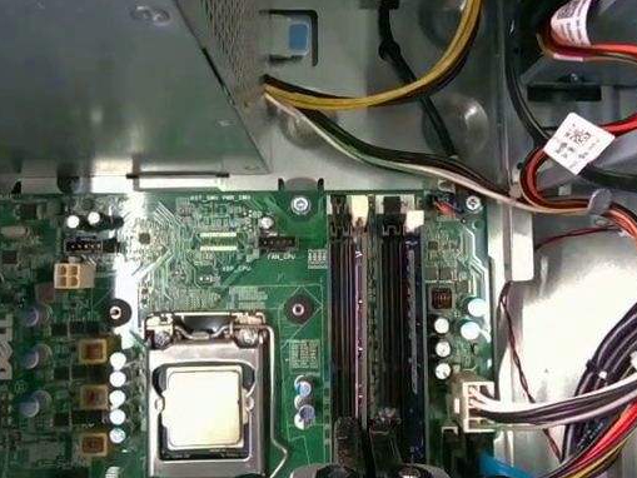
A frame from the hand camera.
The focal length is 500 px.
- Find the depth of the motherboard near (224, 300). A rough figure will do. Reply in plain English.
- It's roughly 21 centimetres from the lens.
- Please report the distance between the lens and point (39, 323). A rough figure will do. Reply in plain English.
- 20 centimetres from the camera.
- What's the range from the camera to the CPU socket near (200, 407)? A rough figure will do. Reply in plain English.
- Its depth is about 20 centimetres.
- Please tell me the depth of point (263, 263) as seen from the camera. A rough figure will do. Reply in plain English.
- Estimated at 21 centimetres.
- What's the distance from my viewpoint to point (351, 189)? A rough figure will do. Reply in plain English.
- 20 centimetres.
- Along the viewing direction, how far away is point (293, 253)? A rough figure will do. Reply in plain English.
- That's 21 centimetres.
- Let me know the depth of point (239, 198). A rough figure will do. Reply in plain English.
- It's roughly 21 centimetres from the lens.
